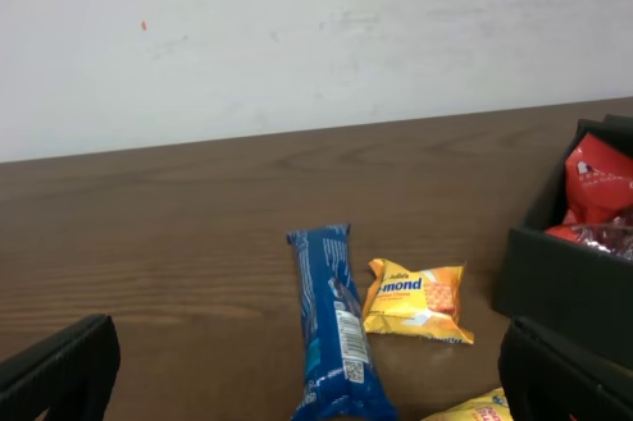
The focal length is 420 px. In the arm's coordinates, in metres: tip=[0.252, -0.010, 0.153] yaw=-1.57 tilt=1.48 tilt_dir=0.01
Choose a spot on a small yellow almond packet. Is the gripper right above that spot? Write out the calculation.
Small yellow almond packet: at (411, 301)
Where the gripper would land: below the picture
Error right in the picture ≈ 0.059 m
Error up in the picture ≈ 0.137 m
Picture right, in the arm's axes = (cos(yaw), sin(yaw)) = (cos(-1.57), sin(-1.57)) = (0.001, -1.000)
Picture up, in the arm's axes = (-sin(yaw), cos(yaw)) = (1.000, 0.001)
Move = error right · picture right + error up · picture up = 0.059 · (0.001, -1.000) + 0.137 · (1.000, 0.001) = (0.137, -0.059) m
Goal = tip + move = (0.252, -0.010) + (0.137, -0.059) = (0.389, -0.069) m
Distance to move = √(0.137² + (-0.059)²) = 0.149 m
Lined up (within 0.02 m)? 0.149 ≥ 0.02, so no
